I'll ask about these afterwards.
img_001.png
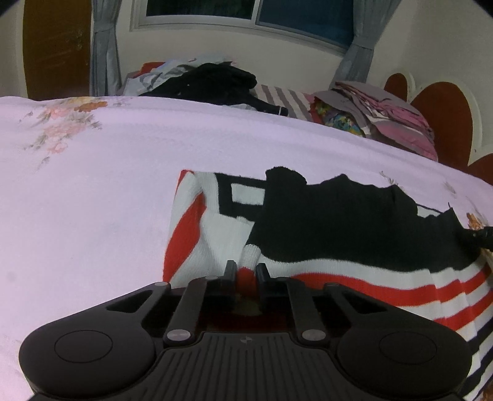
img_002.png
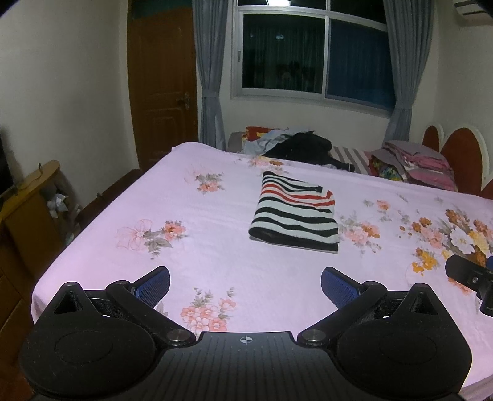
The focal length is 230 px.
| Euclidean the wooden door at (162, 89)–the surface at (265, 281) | 2.321 m |
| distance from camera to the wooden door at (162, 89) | 2.031 m |
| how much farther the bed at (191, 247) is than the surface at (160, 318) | 0.429 m |
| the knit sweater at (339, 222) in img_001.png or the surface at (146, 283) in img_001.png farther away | the knit sweater at (339, 222) in img_001.png |
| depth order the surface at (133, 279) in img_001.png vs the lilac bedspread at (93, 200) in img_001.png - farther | the lilac bedspread at (93, 200) in img_001.png |
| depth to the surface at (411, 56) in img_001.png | 1.119 m |
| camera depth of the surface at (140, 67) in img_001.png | 1.303 m |
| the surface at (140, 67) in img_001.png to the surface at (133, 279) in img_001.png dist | 1.748 m |
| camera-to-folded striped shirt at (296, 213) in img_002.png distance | 0.557 m |
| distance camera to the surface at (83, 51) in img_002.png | 1.328 m |
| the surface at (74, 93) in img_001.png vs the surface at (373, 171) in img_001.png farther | the surface at (74, 93) in img_001.png |
